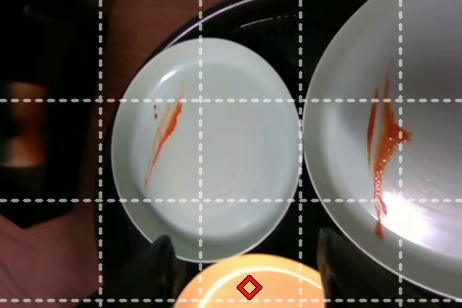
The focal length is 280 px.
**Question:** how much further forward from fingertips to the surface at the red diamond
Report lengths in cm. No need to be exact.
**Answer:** 9 centimetres

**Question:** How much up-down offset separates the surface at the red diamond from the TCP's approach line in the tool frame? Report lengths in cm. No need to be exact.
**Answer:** 12 centimetres down

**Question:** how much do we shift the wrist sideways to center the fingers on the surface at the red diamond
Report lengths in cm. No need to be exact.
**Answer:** 1 centimetre right

